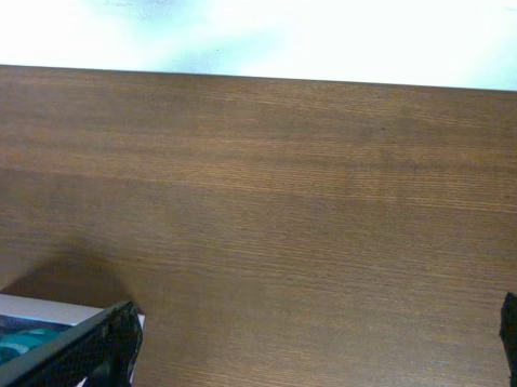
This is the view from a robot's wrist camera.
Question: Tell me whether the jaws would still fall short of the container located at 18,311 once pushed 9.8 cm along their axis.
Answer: yes

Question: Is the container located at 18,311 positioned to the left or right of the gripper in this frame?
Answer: left

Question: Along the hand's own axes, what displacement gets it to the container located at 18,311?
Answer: left 27.7 cm; down 17.2 cm; forward 18.1 cm

